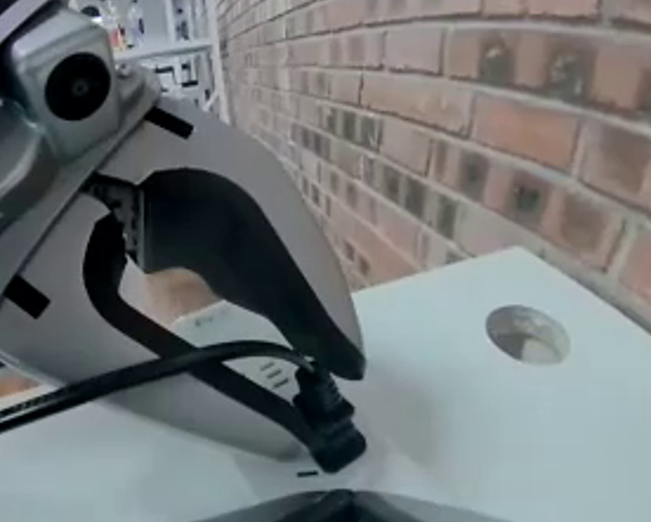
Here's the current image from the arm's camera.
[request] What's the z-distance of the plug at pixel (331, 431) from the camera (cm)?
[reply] 11.0 cm
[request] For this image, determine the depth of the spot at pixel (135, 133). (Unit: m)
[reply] 0.102 m
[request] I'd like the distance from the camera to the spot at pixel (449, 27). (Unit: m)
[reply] 0.326 m
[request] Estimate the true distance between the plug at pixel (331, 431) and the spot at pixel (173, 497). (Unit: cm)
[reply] 8.9 cm
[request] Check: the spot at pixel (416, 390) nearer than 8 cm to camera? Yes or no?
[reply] no
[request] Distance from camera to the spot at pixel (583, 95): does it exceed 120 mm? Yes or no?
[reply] yes
